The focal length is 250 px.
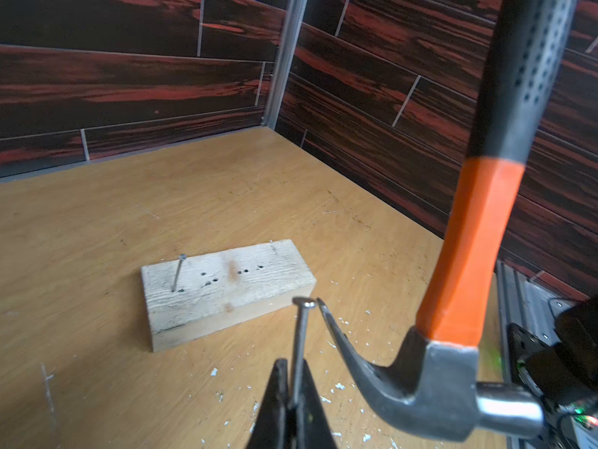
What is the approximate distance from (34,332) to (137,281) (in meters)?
0.094

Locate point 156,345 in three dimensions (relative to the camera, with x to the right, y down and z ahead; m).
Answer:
(-0.141, 0.113, 0.240)

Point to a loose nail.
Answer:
[302,331]

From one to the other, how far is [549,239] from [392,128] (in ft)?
1.319

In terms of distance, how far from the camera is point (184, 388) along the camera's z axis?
9.26 inches

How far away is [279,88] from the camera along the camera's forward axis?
29.02 inches

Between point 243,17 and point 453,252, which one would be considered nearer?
point 453,252

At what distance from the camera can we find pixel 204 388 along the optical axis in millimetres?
241

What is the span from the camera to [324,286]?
392 mm

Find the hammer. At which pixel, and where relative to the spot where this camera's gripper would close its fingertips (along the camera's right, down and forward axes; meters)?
(469, 272), offset (0.077, -0.032, 0.016)

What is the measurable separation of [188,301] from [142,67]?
0.400m

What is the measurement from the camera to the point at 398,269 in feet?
1.591

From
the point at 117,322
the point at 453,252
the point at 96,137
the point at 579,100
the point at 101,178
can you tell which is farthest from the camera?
the point at 579,100

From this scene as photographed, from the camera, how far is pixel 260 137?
0.690 meters

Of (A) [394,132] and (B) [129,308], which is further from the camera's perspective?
(A) [394,132]

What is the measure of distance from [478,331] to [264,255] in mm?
256

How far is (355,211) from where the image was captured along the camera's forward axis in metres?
0.579

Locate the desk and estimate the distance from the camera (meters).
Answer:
(73,252), 0.289 meters

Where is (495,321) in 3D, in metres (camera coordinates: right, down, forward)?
(0.353, 0.164, 0.473)

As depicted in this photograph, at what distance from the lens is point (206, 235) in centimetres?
38.1
